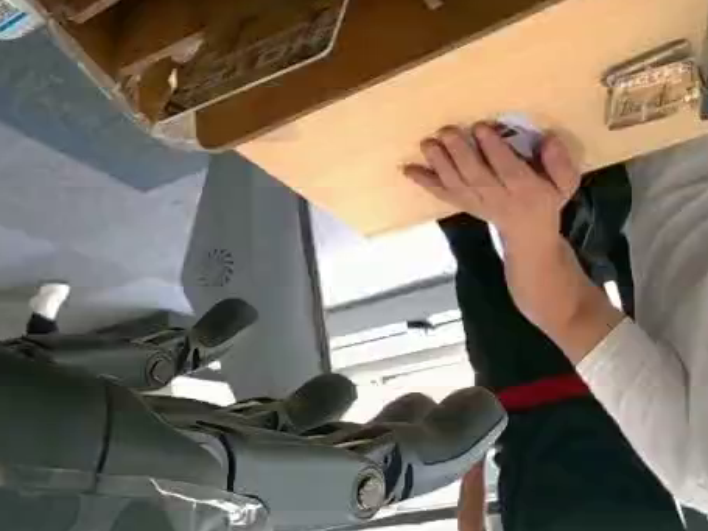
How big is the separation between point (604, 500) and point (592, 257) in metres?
0.563

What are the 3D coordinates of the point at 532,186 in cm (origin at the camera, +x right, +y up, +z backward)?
(15.2, 6.8, -58.0)

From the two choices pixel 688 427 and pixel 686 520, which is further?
pixel 686 520

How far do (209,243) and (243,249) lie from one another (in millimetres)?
89

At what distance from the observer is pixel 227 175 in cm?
150.2

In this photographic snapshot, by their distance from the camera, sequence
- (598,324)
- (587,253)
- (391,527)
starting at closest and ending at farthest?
(598,324) → (587,253) → (391,527)

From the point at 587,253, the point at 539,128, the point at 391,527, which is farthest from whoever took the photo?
the point at 391,527

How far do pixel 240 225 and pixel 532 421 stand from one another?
0.774m

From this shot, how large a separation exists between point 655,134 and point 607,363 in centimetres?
34.0

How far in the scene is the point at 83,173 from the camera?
2.035 m

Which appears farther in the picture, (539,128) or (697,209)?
(697,209)

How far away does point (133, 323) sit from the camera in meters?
3.530

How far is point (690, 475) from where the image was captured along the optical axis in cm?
82.1

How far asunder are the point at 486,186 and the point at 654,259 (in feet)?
1.540

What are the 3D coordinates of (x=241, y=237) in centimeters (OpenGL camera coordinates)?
(-24.3, 6.1, -144.6)

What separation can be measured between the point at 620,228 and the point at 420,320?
8.848ft

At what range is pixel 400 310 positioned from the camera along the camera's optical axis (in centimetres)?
376.1

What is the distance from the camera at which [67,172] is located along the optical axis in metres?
2.011

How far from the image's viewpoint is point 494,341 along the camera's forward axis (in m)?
1.604

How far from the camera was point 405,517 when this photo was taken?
371.8 centimetres

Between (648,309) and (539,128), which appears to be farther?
(648,309)

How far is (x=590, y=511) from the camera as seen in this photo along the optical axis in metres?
1.407

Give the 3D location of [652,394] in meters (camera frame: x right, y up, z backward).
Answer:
(0.356, -0.154, -0.825)
